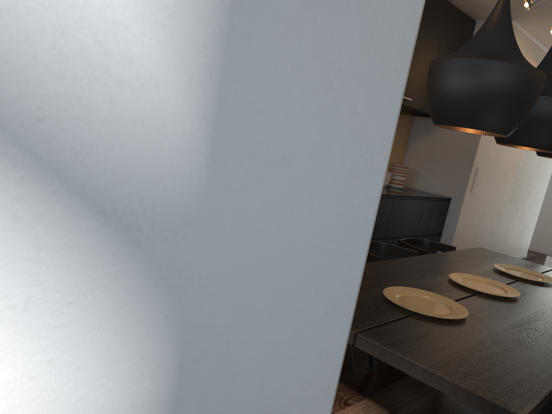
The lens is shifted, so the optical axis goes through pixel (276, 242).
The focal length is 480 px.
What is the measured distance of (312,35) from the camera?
21 centimetres

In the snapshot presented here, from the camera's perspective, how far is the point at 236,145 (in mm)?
196

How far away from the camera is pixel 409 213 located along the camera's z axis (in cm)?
484

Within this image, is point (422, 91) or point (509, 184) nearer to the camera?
point (422, 91)

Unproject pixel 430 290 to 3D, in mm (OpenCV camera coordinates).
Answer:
(738, 227, 2277)

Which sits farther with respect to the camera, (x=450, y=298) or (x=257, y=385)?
(x=450, y=298)

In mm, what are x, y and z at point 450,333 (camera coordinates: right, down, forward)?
(641, 333, 1753)

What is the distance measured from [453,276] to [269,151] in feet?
8.41

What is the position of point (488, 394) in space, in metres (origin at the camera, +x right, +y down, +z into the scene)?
(0.59, 0.42, 1.33)

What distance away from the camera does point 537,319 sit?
2.12 m

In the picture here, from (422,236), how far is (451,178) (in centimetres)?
81

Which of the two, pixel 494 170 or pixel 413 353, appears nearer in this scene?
pixel 413 353

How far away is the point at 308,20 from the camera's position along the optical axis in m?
0.21

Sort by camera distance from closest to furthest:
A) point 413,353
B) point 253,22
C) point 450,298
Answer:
1. point 253,22
2. point 413,353
3. point 450,298

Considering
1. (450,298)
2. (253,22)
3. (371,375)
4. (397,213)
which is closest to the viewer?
(253,22)

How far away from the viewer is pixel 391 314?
6.04 feet

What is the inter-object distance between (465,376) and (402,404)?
122 centimetres

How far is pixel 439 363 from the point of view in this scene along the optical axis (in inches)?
58.1

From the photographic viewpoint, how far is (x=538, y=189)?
23.6 feet

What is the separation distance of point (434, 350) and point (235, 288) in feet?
4.90

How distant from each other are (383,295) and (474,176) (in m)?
3.86

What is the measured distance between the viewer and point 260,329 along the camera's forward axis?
24 cm

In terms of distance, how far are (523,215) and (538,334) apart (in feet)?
19.1
